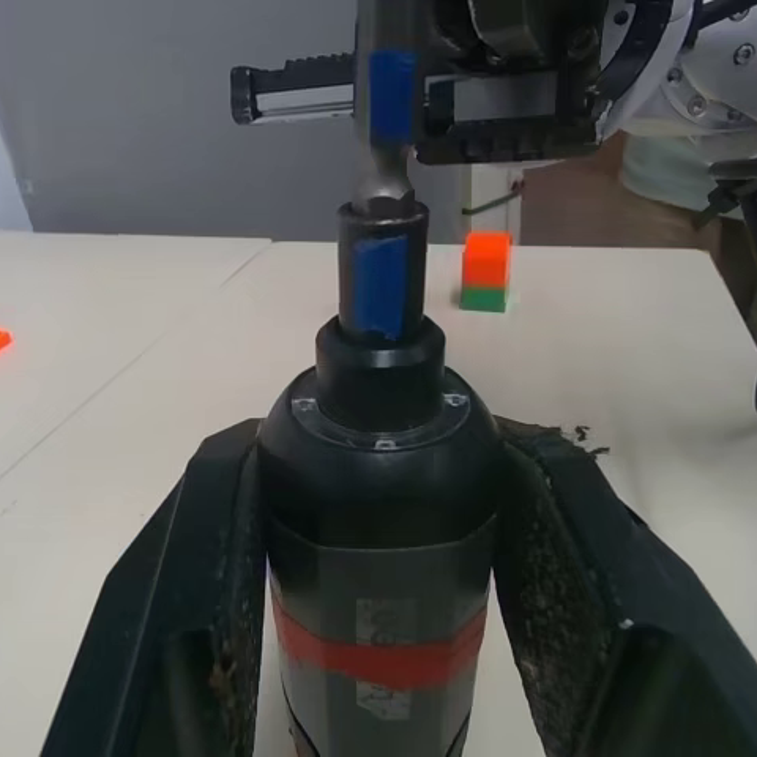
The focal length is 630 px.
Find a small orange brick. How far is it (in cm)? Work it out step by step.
Position in the image: (486, 251)
Edge pixels: (464, 260), (508, 260)
Size in pixels = 508 - 464 = 44 px
Physical size ≈ 3.2 cm
Distance from the camera = focal length × physical size / size in pixels = 630 × 3.2 / 44 = 45.8 cm
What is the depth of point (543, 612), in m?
0.07
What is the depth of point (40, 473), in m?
0.34
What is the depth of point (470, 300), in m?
0.47
